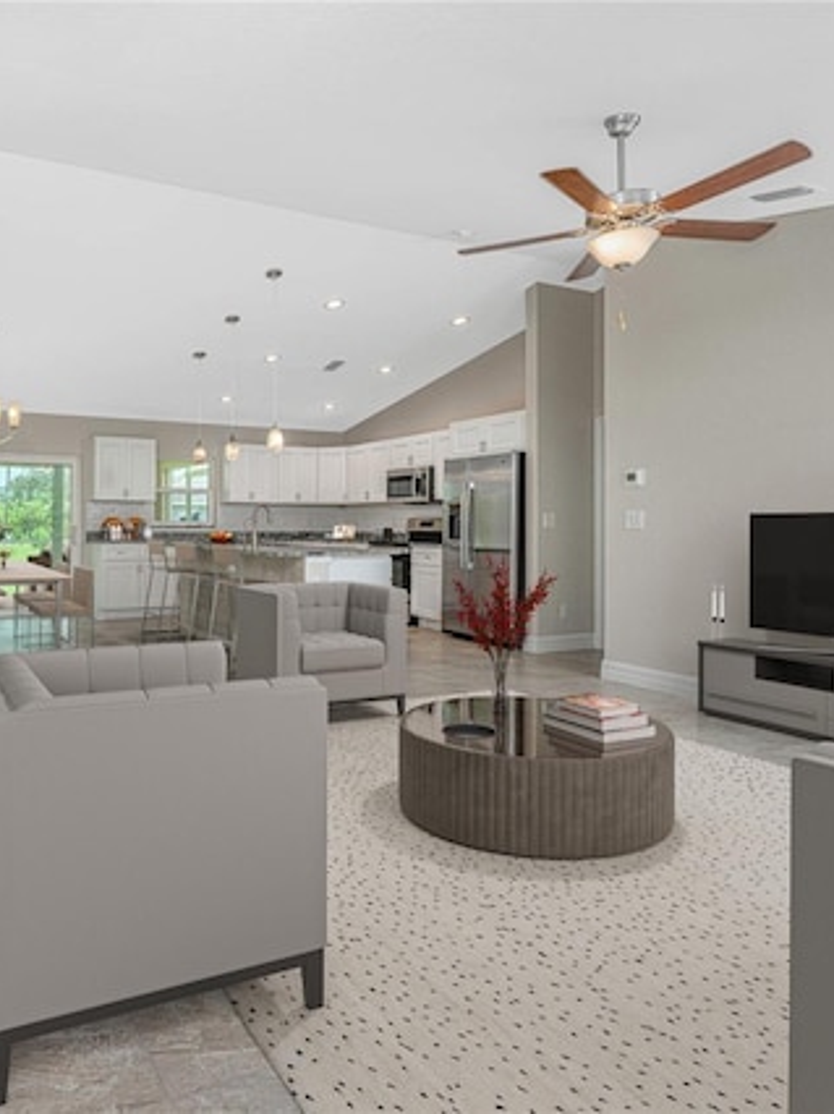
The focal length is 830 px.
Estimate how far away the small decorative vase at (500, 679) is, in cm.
337.7
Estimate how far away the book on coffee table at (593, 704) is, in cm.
308.6
